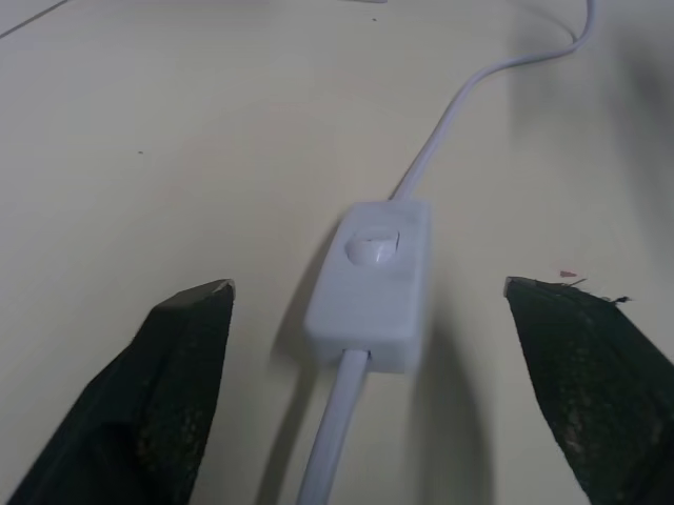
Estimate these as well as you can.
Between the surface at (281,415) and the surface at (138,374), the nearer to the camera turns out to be the surface at (138,374).
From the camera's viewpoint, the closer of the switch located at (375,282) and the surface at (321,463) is the surface at (321,463).
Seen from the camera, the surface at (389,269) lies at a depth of 10.3 cm.
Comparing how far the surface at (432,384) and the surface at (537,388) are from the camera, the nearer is the surface at (537,388).
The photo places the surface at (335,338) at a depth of 9.2 cm.
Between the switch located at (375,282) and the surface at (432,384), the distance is 3.4 cm.
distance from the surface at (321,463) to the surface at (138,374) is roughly 3.6 cm
